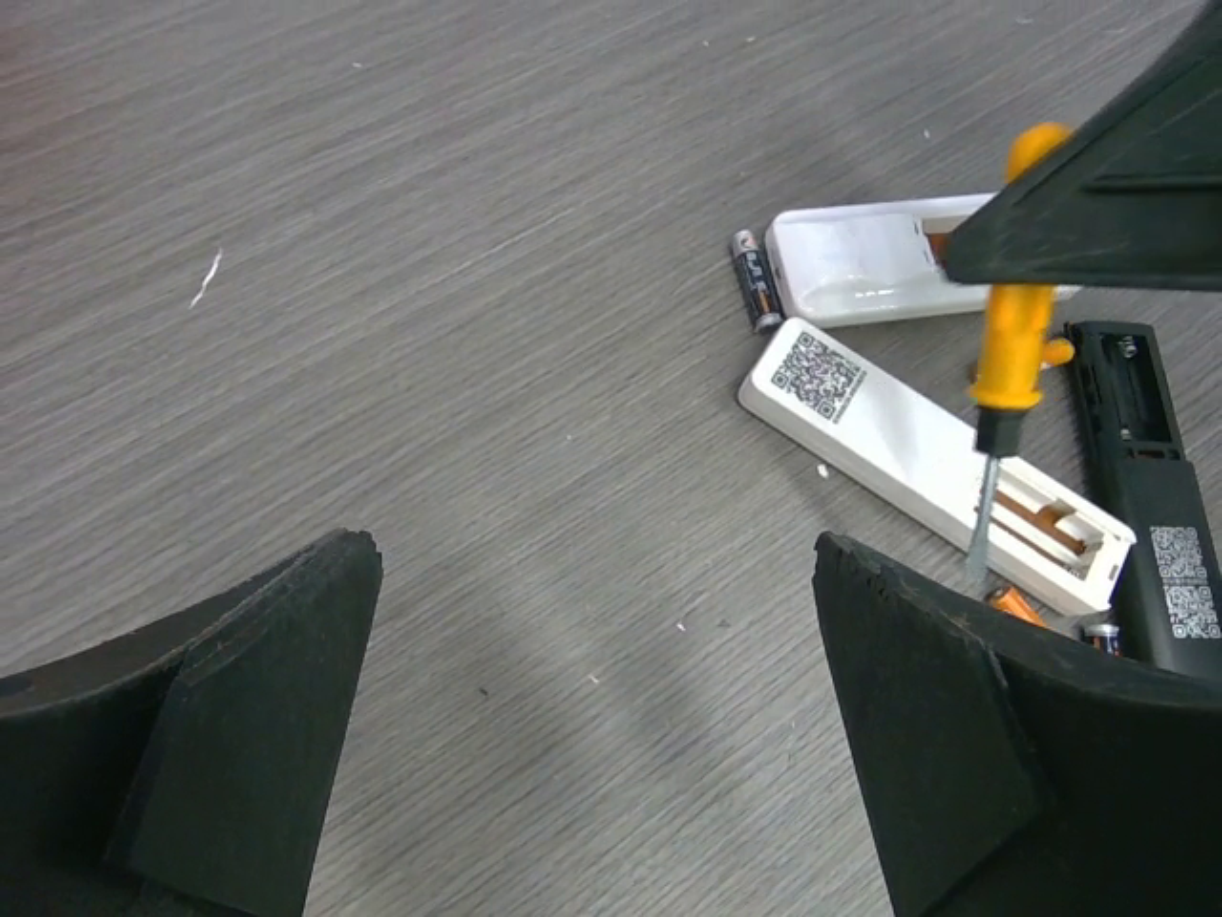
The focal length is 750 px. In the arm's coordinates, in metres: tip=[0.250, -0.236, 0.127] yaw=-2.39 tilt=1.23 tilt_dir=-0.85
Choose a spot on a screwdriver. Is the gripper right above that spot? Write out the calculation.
Screwdriver: at (1020, 306)
Where the gripper would land: (565, 629)
Gap right in the picture ≈ 0.114 m
Gap up in the picture ≈ 0.072 m
Picture right, in the arm's axes = (cos(yaw), sin(yaw)) = (cos(-2.39), sin(-2.39)) = (-0.731, -0.683)
Picture up, in the arm's axes = (-sin(yaw), cos(yaw)) = (0.683, -0.731)
Move = gap right * picture right + gap up * picture up = 0.114 * (-0.731, -0.683) + 0.072 * (0.683, -0.731) = (-0.034, -0.130) m
Goal = tip + move = (0.250, -0.236) + (-0.034, -0.130) = (0.216, -0.366) m
Distance to move = sqrt((-0.034)^2 + (-0.130)^2) = 0.134 m
Lined up (within 0.02 m)? 0.134 >= 0.02, so no
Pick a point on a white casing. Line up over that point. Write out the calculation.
White casing: at (850, 266)
Where the gripper would land: (565, 629)
Gap right in the picture ≈ 0.105 m
Gap up in the picture ≈ 0.134 m
Picture right, in the arm's axes = (cos(yaw), sin(yaw)) = (cos(-2.39), sin(-2.39)) = (-0.731, -0.683)
Picture up, in the arm's axes = (-sin(yaw), cos(yaw)) = (0.683, -0.731)
Move = gap right * picture right + gap up * picture up = 0.105 * (-0.731, -0.683) + 0.134 * (0.683, -0.731) = (0.015, -0.170) m
Goal = tip + move = (0.250, -0.236) + (0.015, -0.170) = (0.265, -0.406) m
Distance to move = sqrt(0.015^2 + (-0.170)^2) = 0.171 m
Lined up to begin with (within 0.02 m)? 0.171 >= 0.02, so no
